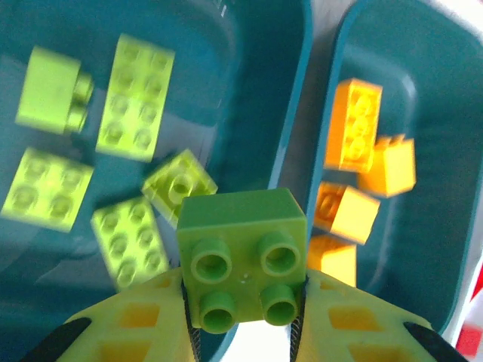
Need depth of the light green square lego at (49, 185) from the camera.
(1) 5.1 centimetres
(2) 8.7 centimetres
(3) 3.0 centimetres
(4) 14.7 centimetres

(4) 14.7 centimetres

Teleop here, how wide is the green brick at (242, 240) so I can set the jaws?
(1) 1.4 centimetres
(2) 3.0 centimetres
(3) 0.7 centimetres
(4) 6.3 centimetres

(2) 3.0 centimetres

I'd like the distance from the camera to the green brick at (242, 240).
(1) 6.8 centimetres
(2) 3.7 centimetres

(1) 6.8 centimetres

